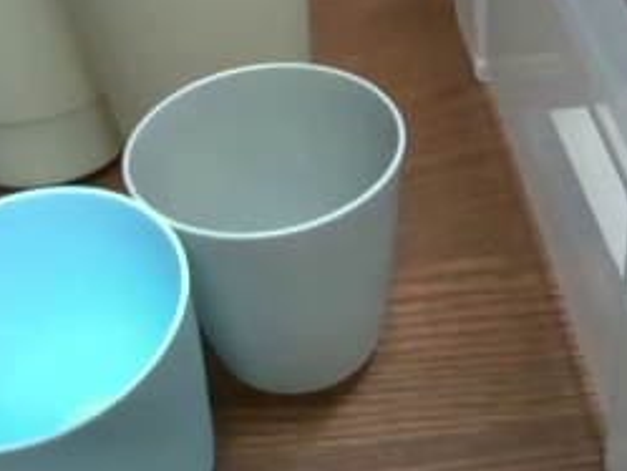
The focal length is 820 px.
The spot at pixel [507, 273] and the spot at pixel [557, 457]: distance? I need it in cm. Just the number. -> 7.7
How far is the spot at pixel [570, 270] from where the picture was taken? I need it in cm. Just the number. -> 25.9
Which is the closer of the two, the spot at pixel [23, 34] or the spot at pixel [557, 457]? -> spot at pixel [557, 457]
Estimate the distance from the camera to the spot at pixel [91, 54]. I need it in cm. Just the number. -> 29.8
